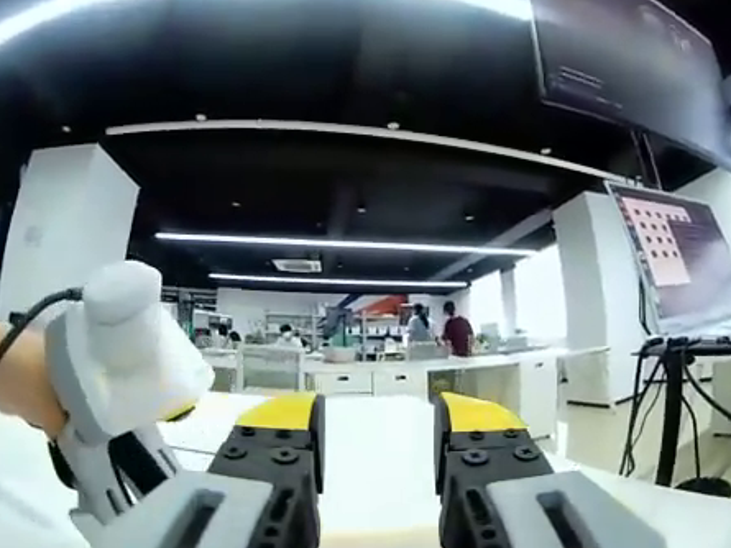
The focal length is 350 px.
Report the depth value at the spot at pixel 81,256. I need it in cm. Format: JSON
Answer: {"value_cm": 247.4}
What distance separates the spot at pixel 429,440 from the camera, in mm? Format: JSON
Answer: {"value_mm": 551}
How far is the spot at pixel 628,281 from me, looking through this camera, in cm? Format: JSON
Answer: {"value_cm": 348.2}
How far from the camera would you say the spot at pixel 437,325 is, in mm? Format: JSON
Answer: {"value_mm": 5156}
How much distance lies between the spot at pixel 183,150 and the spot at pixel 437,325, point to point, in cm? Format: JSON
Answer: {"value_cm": 417.6}
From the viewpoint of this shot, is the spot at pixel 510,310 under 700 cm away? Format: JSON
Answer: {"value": true}
